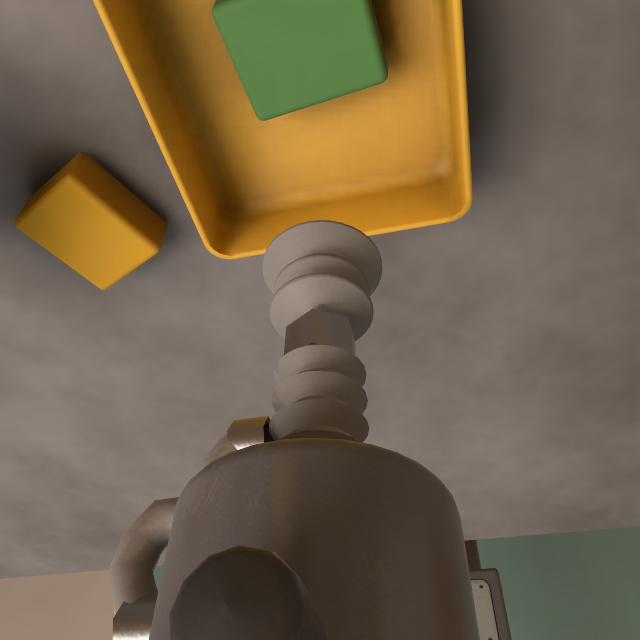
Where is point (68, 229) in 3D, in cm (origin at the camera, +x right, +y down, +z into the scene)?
(-10.9, -3.9, 25.9)

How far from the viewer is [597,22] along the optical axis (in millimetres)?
217

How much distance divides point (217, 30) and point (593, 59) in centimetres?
14.1

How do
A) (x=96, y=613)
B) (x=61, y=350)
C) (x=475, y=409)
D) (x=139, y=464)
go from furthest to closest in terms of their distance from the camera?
(x=96, y=613), (x=139, y=464), (x=475, y=409), (x=61, y=350)

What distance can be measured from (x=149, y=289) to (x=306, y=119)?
12.9 centimetres

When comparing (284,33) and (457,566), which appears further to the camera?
(284,33)

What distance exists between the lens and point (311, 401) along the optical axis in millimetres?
91

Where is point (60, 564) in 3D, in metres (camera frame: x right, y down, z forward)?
(-0.245, 0.231, 0.563)

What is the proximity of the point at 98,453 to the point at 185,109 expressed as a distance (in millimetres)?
280

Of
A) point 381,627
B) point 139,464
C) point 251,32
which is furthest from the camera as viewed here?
point 139,464

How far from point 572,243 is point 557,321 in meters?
0.054

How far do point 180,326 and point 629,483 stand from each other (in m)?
0.347

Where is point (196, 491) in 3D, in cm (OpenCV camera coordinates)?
(-1.5, 2.1, 7.4)

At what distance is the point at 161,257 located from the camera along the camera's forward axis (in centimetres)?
29.8

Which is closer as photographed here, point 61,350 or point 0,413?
point 61,350

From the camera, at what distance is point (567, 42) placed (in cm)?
22.2

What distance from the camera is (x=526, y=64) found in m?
0.228

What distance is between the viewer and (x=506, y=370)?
0.355 meters

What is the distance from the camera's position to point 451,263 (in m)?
0.298

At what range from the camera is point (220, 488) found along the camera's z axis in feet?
0.232

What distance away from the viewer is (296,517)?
0.065 meters

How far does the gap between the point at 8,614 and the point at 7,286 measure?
1787 mm

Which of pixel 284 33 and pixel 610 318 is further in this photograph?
pixel 610 318
